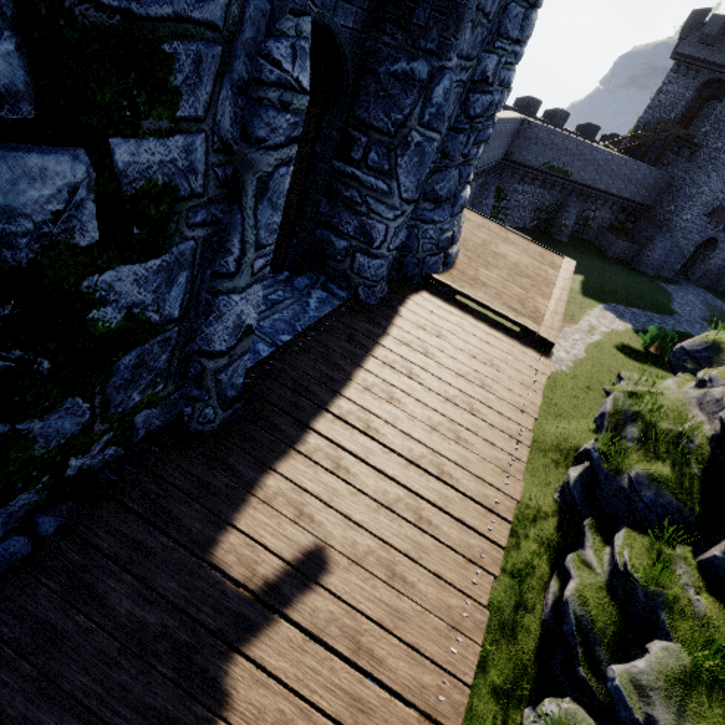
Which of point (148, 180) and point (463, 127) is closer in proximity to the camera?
point (148, 180)

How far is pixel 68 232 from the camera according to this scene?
7.08 feet

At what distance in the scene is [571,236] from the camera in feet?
131

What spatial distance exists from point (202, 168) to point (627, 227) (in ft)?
153

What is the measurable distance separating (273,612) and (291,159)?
9.71 feet

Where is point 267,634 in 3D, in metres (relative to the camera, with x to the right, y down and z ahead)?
(-0.60, 1.72, 2.90)

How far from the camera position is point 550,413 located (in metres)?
16.6

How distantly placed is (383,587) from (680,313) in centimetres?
3650

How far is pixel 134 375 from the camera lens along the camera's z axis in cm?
312

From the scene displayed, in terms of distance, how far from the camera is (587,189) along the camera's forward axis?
36814mm

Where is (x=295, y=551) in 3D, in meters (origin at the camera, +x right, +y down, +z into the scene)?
(-0.49, 1.39, 3.40)

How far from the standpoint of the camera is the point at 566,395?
18.0m

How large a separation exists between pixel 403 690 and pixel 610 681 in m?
6.43

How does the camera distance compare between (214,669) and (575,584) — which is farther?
(575,584)

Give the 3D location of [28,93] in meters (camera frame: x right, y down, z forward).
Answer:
(-1.19, -0.95, 1.74)

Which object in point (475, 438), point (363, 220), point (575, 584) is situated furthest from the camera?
point (575, 584)

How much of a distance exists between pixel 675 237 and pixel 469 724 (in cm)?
4219

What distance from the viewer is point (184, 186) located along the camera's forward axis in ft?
8.74

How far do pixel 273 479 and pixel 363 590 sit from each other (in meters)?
1.12

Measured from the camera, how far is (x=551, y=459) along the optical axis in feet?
47.2

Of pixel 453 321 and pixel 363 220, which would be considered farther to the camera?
pixel 453 321

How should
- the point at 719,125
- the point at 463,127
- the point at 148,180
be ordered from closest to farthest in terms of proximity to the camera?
the point at 148,180
the point at 463,127
the point at 719,125

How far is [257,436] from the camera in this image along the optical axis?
13.6 ft
